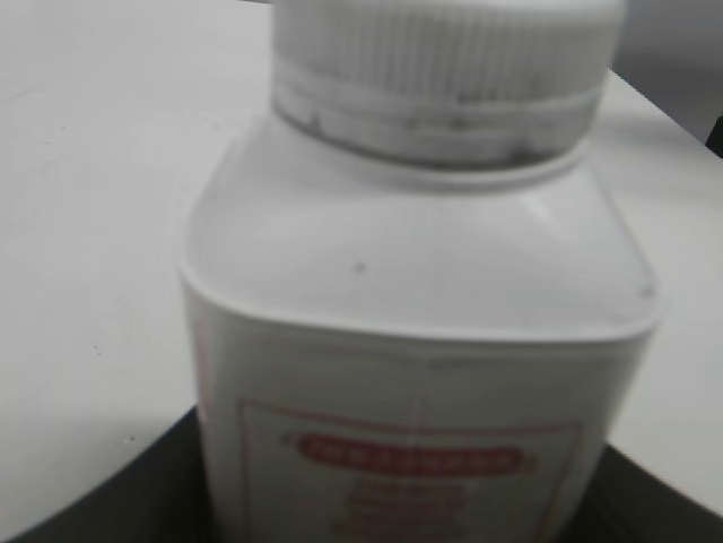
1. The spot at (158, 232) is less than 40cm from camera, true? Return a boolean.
True
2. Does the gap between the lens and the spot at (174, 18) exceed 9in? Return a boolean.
True
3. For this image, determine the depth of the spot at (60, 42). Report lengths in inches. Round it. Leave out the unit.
15
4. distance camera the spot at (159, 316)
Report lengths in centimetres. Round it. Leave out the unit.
17
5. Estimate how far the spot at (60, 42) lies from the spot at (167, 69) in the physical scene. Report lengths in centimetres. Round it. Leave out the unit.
9
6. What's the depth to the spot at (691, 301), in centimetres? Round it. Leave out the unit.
21
